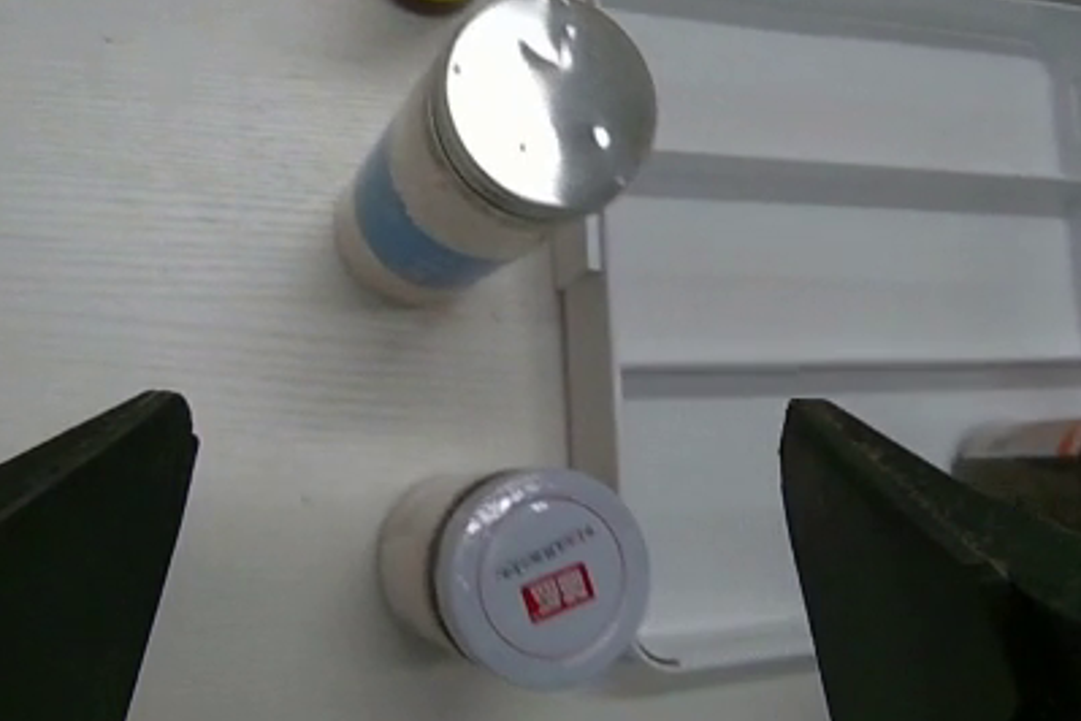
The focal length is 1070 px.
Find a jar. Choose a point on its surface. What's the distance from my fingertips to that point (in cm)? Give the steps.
Where the fingertips would meet: at (480, 420), depth ≈ 14.9 cm
Jar: at (513, 567), depth ≈ 29.4 cm
Ahead = object depth - fingertip depth = 29.4 - 14.9 = 14.5 cm
Right of the fingertips ≈ 0.4 cm
Down from the fingertips ≈ 5.7 cm
Distance = √(ahead² + right² + down²) = √(14.5² + 0.4² + 5.7²) = 15.6 cm
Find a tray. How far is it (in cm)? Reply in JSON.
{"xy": [879, 220], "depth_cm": 46.8}
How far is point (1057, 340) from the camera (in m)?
0.492
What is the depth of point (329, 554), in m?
0.370
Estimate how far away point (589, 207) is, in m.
0.266
